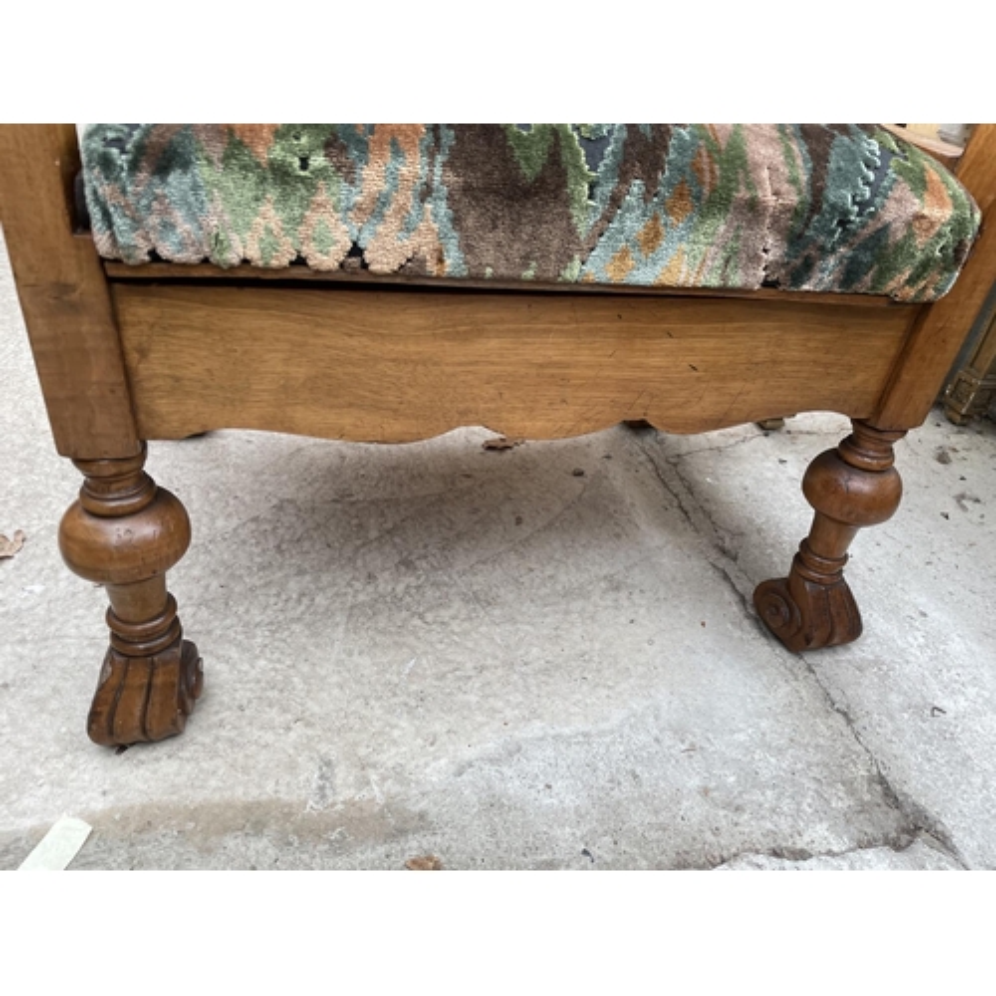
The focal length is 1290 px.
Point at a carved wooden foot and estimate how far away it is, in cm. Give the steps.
Location: (140, 600)
Edges: (116, 461), (152, 740)
Apparent size = sqrt((152 - 116)^2 + (740 - 461)^2) = 281 px
Actual size: about 19.1 cm
Distance = focal length * actual size / apparent size = 1290 * 19.1 / 281 = 87.7 cm
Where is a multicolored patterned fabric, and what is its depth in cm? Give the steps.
Location: (544, 204)
Edges: (90, 188), (975, 220)
Apparent size = sqrt((975 - 90)^2 + (220 - 188)^2) = 886 px
Actual size: about 52.7 cm
Distance = focal length * actual size / apparent size = 1290 * 52.7 / 886 = 76.7 cm
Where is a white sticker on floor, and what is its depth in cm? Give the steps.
Location: (58, 845)
Edges: (18, 869), (88, 823)
Apparent size = sqrt((88 - 18)^2 + (869 - 823)^2) = 84 px
Actual size: about 5.5 cm
Distance = focal length * actual size / apparent size = 1290 * 5.5 / 84 = 84.5 cm
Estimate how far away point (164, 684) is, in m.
0.905
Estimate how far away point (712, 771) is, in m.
0.935
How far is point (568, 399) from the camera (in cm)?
86.1
